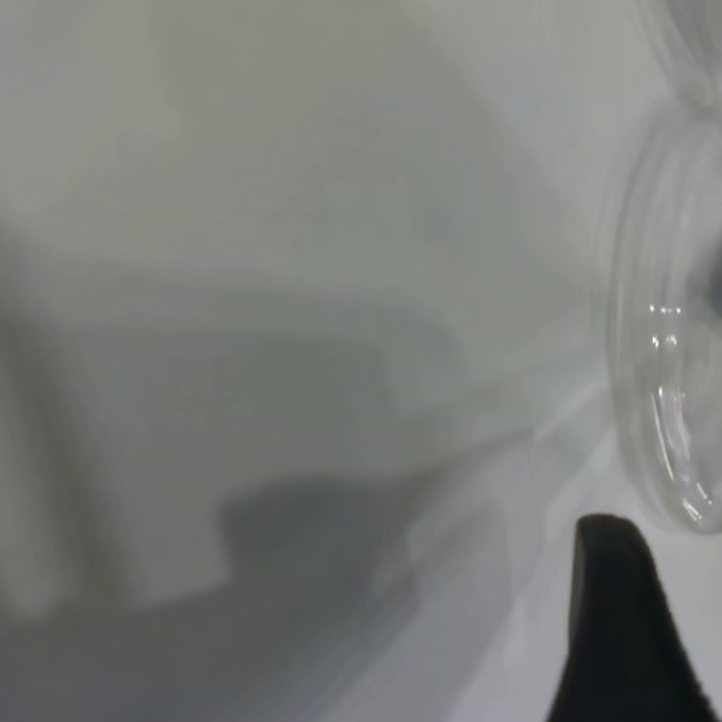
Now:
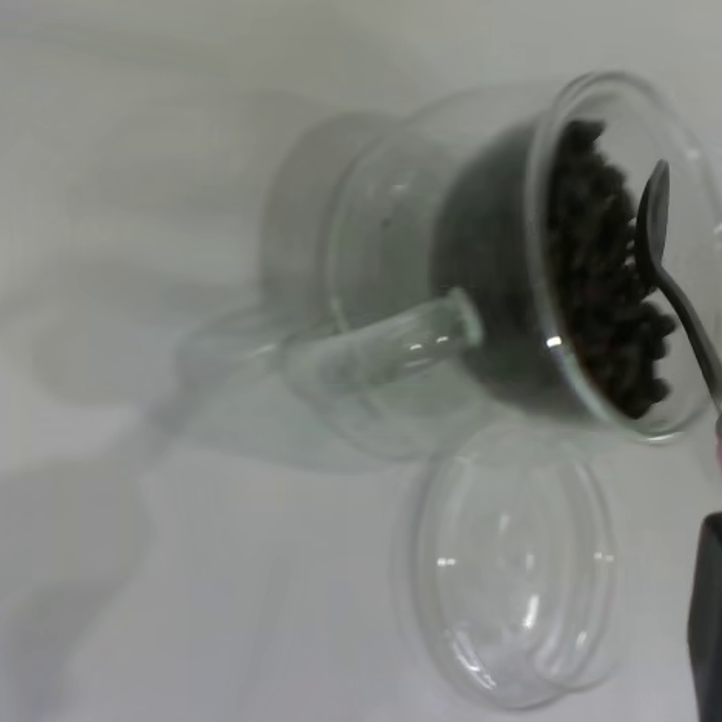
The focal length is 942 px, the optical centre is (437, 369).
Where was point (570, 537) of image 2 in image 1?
out of view
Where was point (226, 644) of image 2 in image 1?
[447, 48]
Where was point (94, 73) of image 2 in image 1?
out of view
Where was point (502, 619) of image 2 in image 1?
[672, 378]
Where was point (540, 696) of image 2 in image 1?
[674, 518]
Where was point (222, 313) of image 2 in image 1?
out of view
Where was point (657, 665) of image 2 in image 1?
out of view
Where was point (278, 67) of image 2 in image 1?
out of view
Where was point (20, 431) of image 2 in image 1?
out of view
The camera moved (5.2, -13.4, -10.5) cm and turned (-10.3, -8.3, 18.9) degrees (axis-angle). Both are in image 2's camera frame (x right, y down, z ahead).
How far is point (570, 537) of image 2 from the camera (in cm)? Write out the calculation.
In image 1: out of view, so can't triangulate
Depth by eye ≈ 32.7 cm
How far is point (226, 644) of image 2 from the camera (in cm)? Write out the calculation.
In image 1: (447, 48)
Lens distortion: small
With the camera's turn undone = (447, 48) rotated by (10.3, 8.3, -18.9) degrees = (445, -162)
Shift in y = -162 - 644 = -806 px
Pixels from centre = -162 - 369 = -531 px
Depth = (focal length × move down - pixels from centre × move ahead) / shift = (942 × (-13.4) - (-531) × (-10.5)) / (-806) = (-12622.8 - 5575.5) / (-806) = -18198.3 / (-806) = 22.6 cm
